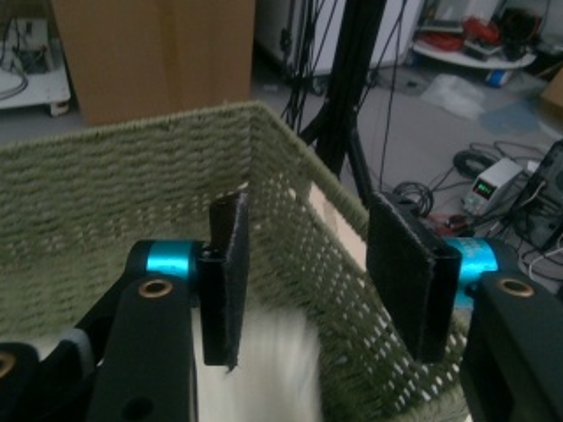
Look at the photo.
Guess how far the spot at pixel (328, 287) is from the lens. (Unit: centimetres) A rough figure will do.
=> 29 centimetres
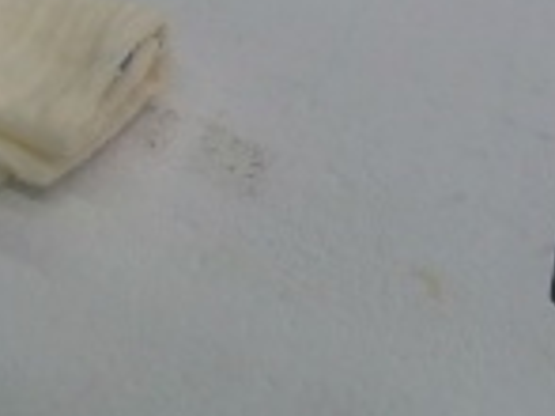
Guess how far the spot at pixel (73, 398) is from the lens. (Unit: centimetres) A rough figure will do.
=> 18 centimetres
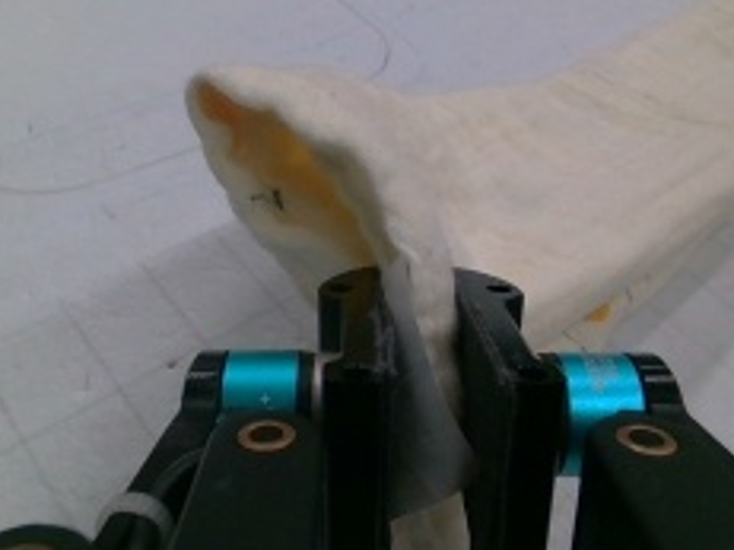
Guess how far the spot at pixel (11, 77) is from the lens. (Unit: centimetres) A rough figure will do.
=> 20 centimetres
